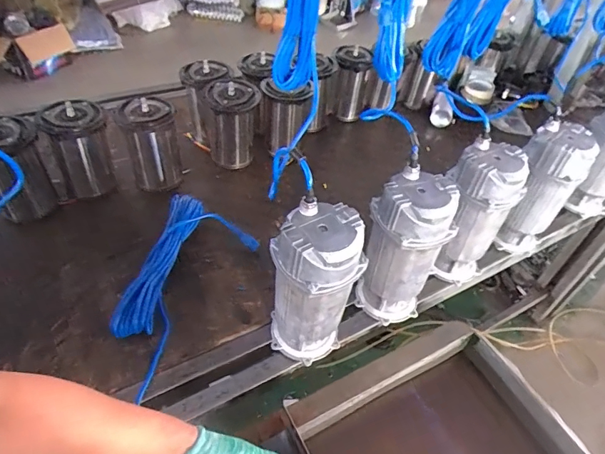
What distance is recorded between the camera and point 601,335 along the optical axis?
6.688 feet

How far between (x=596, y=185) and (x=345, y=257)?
2.931 feet

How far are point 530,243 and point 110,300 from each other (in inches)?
38.50

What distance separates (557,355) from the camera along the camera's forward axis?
1921mm

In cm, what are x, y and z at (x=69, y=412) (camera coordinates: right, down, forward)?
(-25.6, 20.4, 46.4)

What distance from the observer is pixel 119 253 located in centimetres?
95.0

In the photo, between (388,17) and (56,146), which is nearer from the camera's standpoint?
(388,17)

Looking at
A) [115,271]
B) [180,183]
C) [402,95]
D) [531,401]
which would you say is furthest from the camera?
[402,95]

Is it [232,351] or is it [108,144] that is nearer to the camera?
[232,351]

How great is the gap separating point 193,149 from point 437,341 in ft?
2.503

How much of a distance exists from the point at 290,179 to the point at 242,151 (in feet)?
0.513

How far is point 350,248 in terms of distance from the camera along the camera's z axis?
59.6 centimetres

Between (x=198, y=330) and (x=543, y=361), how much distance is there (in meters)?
1.788

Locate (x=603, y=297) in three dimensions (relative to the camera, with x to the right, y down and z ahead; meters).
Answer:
(1.506, 0.352, 2.114)

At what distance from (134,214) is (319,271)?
1.986ft

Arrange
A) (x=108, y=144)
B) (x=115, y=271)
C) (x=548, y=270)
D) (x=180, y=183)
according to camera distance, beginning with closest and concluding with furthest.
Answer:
(x=115, y=271) < (x=108, y=144) < (x=180, y=183) < (x=548, y=270)

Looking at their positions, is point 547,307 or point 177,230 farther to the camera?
point 547,307

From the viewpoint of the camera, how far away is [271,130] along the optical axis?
3.961 feet

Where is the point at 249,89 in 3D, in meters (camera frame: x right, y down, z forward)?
(-0.137, -0.355, 1.090)

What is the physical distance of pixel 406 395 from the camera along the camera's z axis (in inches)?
35.97

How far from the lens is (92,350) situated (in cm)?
78.1

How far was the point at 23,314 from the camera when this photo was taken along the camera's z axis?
0.826 meters

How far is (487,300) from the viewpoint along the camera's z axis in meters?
2.248
